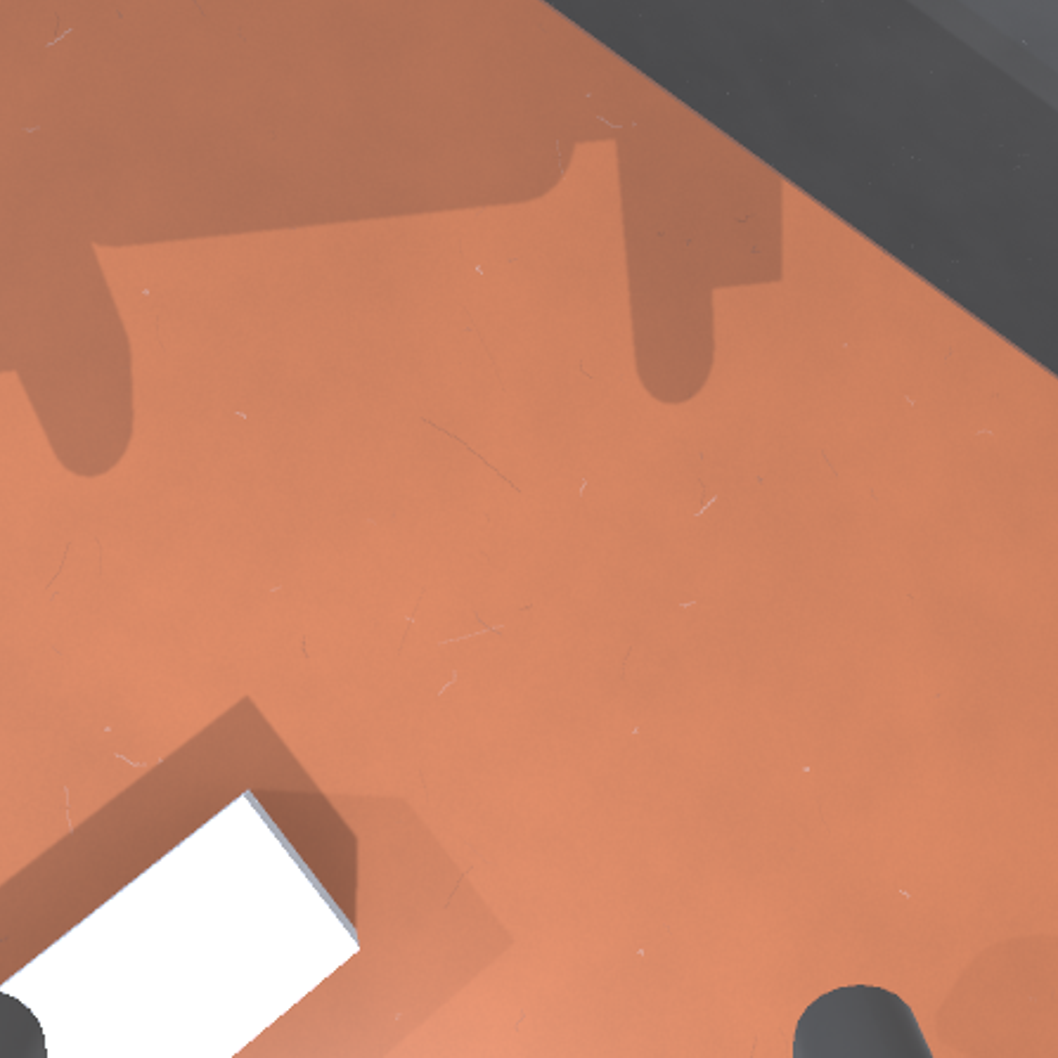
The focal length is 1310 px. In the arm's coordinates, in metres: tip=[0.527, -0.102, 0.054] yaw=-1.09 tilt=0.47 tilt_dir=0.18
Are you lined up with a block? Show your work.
Block: at (190, 950)
Going straight down, the gripper lands at: (375, 911)
Error right in the picture ≈ -0.033 m
Error up in the picture ≈ -0.002 m
Picture right, in the arm's axes = (cos(yaw), sin(yaw)) = (cos(-1.09), sin(-1.09)) = (0.462, -0.887)
Picture up, in the arm's axes = (-sin(yaw), cos(yaw)) = (0.887, 0.462)
Move = error right × picture right + error up × picture up = -0.033 × (0.462, -0.887) + (-0.002) × (0.887, 0.462) = (-0.017, 0.028) m
New position = tip + move = (0.527, -0.102) + (-0.017, 0.028) = (0.510, -0.074) m
Length of the move = √((-0.017)² + 0.028²) = 0.033 m
Lined up (within 0.02 m)? 0.033 ≥ 0.02, so no
